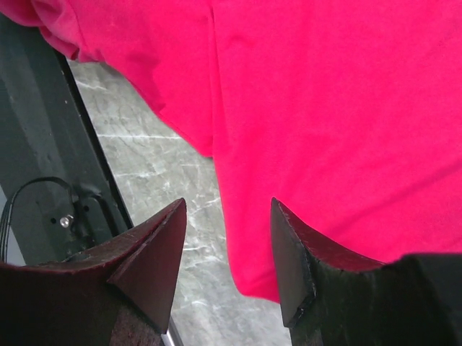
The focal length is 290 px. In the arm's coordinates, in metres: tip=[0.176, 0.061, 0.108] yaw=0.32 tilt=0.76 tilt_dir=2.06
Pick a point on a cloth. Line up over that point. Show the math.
Cloth: at (321, 104)
Where the gripper would land: (248, 181)
Error right in the image: about 0.058 m
Error up in the image: about 0.063 m
Image right, in the arm's axes = (cos(yaw), sin(yaw)) = (cos(0.32), sin(0.32)) = (0.949, 0.315)
Image up, in the arm's axes = (-sin(yaw), cos(yaw)) = (-0.315, 0.949)
Move = error right * image right + error up * image up = 0.058 * (0.949, 0.315) + 0.063 * (-0.315, 0.949) = (0.035, 0.078) m
New position = tip + move = (0.176, 0.061) + (0.035, 0.078) = (0.211, 0.139) m
Length of the move = sqrt(0.035^2 + 0.078^2) = 0.085 m
Lined up already (within 0.02 m)? 0.085 >= 0.02, so no
